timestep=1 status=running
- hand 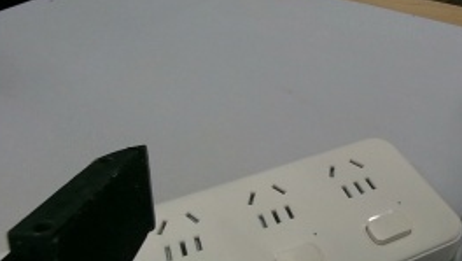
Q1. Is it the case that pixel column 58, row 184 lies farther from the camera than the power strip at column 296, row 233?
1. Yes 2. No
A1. 1.

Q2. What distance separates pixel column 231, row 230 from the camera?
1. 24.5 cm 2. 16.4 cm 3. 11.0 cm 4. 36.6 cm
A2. 2.

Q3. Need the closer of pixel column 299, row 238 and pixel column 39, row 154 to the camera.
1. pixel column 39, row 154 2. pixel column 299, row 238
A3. 2.

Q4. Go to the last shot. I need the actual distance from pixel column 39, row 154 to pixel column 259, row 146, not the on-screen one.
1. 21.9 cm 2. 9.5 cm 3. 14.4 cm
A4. 3.

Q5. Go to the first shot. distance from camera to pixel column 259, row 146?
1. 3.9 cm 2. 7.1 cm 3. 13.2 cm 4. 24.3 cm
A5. 4.

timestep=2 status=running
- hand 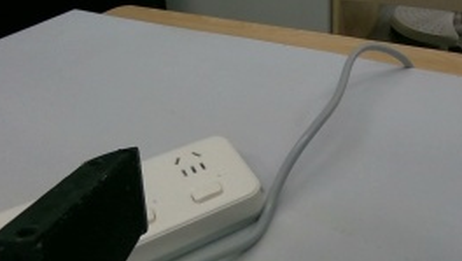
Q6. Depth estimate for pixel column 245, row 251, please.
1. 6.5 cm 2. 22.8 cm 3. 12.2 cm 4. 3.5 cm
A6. 2.

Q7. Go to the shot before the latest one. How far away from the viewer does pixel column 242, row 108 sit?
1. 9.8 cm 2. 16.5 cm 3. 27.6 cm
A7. 3.

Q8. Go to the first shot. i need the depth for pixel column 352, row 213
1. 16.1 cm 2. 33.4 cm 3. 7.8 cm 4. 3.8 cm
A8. 1.

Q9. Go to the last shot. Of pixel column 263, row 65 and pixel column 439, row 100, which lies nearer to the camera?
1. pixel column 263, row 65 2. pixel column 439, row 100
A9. 2.

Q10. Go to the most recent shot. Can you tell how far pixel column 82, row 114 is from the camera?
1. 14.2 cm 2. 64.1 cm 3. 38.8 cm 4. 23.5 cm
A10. 3.

